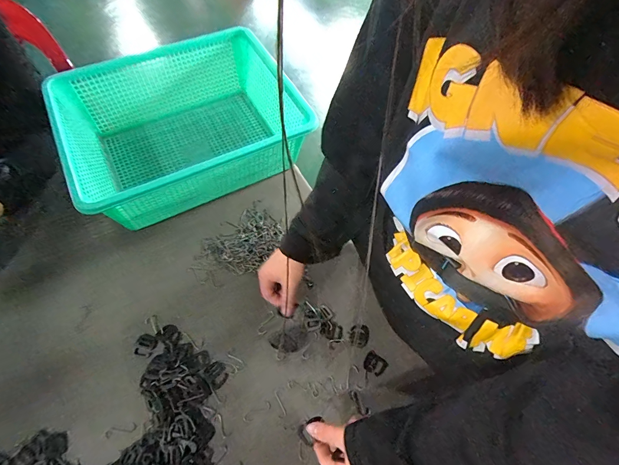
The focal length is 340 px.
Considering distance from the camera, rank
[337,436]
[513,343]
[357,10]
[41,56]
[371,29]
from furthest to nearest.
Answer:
[357,10], [41,56], [337,436], [371,29], [513,343]

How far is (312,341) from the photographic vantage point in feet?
1.63

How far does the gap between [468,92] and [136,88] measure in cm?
64.6

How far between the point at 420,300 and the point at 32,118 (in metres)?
0.81

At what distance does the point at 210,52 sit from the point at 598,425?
30.03 inches

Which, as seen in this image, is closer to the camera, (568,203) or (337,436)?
(568,203)

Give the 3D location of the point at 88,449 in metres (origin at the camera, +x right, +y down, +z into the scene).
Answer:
(-0.276, 0.271, 0.420)

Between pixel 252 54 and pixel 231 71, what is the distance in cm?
5.5

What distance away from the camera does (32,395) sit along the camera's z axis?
44.6 cm

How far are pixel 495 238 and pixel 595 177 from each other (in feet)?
0.32

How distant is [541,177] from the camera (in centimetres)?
16.4

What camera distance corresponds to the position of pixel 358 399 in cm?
46.5

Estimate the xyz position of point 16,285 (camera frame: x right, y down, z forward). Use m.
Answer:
(-0.451, 0.082, 0.518)

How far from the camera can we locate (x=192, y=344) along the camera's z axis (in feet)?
1.59

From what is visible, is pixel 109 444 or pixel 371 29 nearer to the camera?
pixel 371 29

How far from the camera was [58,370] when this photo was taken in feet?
1.53

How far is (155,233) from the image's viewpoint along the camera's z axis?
58.3cm

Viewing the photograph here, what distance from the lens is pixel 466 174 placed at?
203 millimetres

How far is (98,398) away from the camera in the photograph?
0.45 meters

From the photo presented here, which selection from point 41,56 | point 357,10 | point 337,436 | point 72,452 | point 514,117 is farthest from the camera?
point 357,10

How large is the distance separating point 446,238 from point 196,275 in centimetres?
41.3

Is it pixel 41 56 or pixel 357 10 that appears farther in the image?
pixel 357 10

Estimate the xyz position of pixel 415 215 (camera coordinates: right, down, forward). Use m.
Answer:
(0.081, -0.013, 0.256)
